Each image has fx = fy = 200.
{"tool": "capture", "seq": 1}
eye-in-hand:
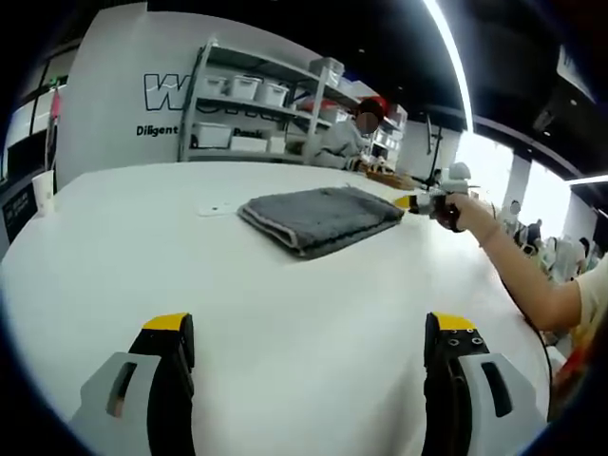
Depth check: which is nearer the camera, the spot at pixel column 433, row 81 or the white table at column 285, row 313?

the white table at column 285, row 313

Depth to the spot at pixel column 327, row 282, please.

around 20.2 cm

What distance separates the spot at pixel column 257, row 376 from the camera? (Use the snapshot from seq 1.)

around 9.6 cm

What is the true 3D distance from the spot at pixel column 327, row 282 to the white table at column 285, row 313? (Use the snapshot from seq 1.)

around 6.4 cm

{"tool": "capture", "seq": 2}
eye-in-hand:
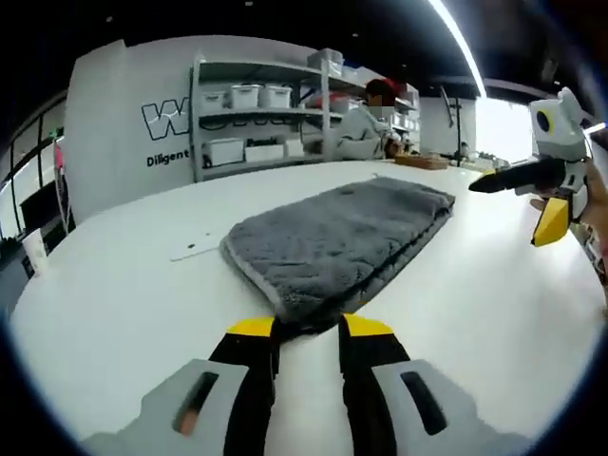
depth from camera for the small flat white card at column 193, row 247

around 22.2 cm

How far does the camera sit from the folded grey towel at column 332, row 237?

around 17.1 cm

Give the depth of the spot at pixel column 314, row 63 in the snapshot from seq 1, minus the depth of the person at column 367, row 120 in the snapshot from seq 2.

103.8 cm

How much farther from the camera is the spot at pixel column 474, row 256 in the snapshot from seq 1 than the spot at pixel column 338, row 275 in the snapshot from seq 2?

22.0 cm

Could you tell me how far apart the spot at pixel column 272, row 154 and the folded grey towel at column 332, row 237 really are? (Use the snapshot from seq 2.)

around 228.0 cm

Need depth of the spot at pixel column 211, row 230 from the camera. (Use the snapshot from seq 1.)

around 25.3 cm

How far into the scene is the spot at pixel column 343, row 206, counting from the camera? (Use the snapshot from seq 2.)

around 23.9 cm

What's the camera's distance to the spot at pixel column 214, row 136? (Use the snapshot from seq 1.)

around 183.9 cm

